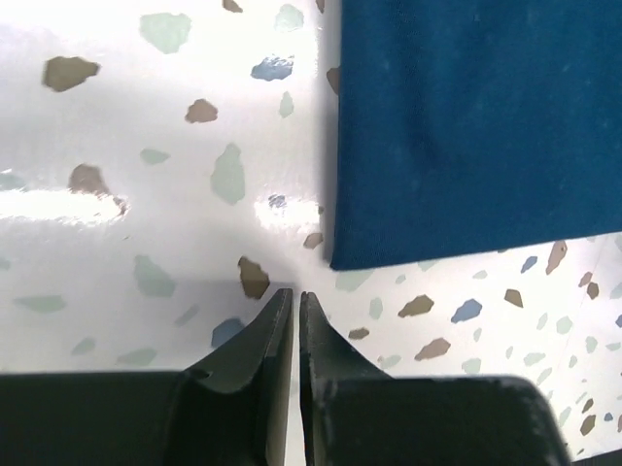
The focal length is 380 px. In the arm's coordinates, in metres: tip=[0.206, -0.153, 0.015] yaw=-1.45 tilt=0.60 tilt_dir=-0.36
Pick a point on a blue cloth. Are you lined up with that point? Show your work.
Blue cloth: at (480, 107)
Spot straight below the gripper: (290, 288)
Gap right in the picture ≈ 0.074 m
Gap up in the picture ≈ 0.073 m
Picture right, in the arm's axes = (cos(yaw), sin(yaw)) = (cos(-1.45), sin(-1.45)) = (0.121, -0.993)
Picture up, in the arm's axes = (-sin(yaw), cos(yaw)) = (0.993, 0.121)
Move = gap right × picture right + gap up × picture up = 0.074 × (0.121, -0.993) + 0.073 × (0.993, 0.121) = (0.081, -0.065) m
New position = tip + move = (0.206, -0.153) + (0.081, -0.065) = (0.287, -0.218) m
Distance to move = √(0.081² + (-0.065)²) = 0.104 m
Lined up (within 0.02 m)? 0.104 ≥ 0.02, so no
